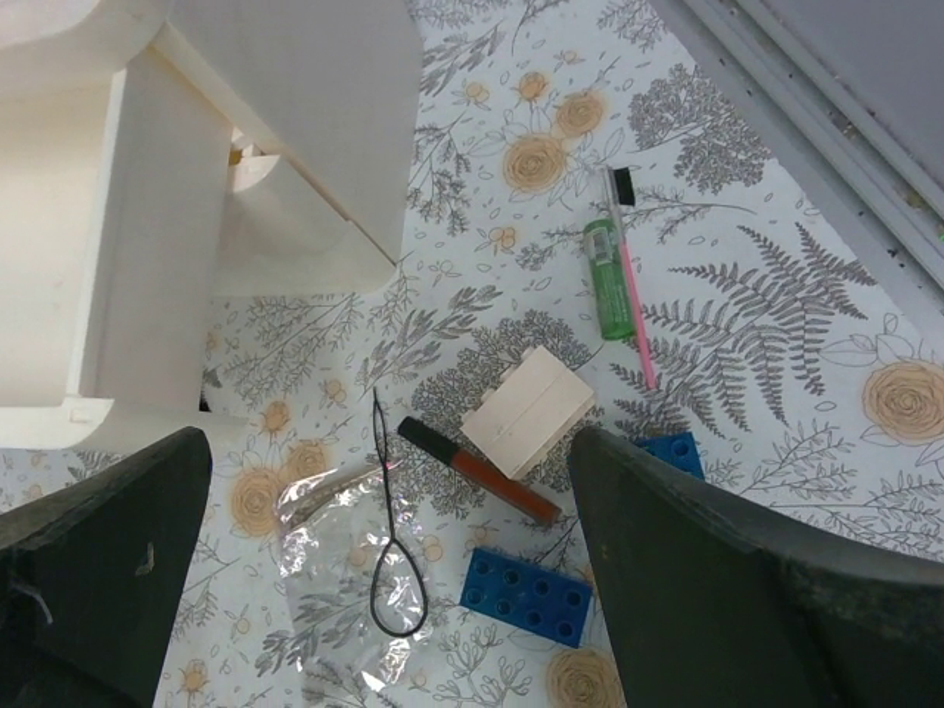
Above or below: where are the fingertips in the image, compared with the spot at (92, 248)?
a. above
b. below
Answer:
b. below
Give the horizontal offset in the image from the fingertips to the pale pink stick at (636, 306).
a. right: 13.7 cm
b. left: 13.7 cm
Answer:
a. right: 13.7 cm
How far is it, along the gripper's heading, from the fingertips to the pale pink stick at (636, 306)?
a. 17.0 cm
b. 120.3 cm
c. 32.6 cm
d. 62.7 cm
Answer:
a. 17.0 cm
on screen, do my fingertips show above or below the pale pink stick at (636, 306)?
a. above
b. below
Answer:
b. below
